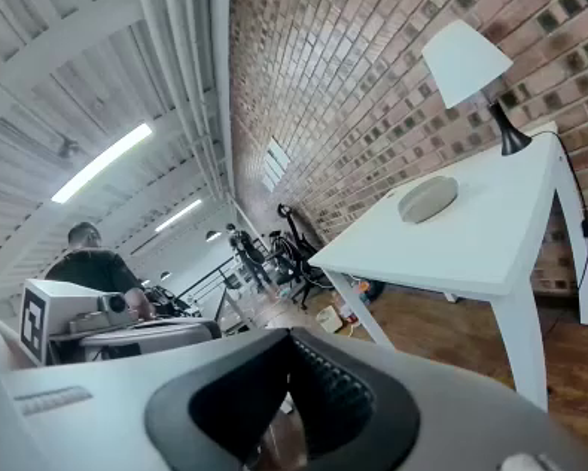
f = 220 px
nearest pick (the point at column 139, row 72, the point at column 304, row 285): The point at column 139, row 72
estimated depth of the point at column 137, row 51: 1.40 m
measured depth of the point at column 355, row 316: 1.62 m
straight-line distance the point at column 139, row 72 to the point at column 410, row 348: 3.15 m
